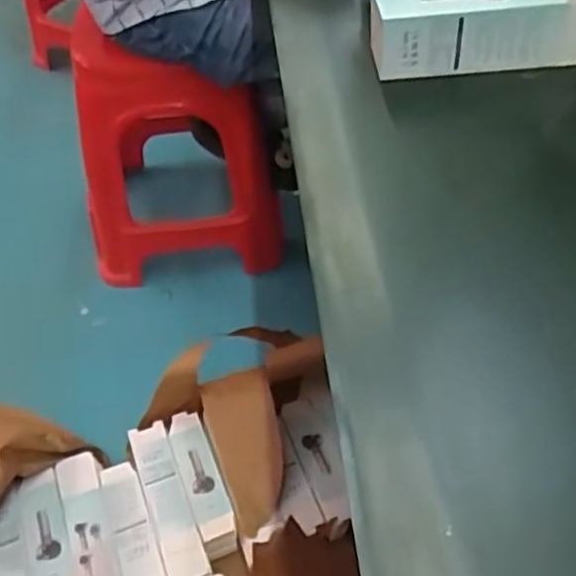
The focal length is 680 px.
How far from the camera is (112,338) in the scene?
203.8 centimetres

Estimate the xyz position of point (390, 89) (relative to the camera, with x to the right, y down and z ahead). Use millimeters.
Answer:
(92, -179, 603)

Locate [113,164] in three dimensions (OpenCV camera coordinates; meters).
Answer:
(-0.336, -0.240, 1.340)

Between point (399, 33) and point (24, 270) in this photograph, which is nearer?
point (399, 33)

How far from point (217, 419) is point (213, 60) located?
576mm

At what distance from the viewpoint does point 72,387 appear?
2098 mm

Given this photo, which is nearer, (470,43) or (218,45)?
(470,43)

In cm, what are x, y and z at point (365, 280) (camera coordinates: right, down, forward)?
(5.2, -0.5, 44.8)

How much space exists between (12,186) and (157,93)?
846mm

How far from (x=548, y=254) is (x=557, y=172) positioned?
0.246 ft

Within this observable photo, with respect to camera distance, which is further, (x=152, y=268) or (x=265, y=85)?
(x=152, y=268)

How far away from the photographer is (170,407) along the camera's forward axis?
1132 mm

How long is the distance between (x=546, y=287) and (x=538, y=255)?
0.086ft

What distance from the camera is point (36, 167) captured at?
181.4 cm

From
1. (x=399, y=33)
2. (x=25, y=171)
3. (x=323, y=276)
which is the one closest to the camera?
(x=323, y=276)

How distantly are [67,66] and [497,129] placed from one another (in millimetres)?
1656

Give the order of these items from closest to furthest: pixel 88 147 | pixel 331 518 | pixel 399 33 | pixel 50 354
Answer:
pixel 399 33 < pixel 331 518 < pixel 88 147 < pixel 50 354

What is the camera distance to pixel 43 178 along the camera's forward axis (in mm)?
1818

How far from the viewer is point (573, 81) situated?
0.578 m

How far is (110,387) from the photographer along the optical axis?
6.805 feet

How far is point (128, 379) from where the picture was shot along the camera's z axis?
6.863 ft

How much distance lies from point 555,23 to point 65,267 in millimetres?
1628

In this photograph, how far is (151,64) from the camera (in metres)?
1.111
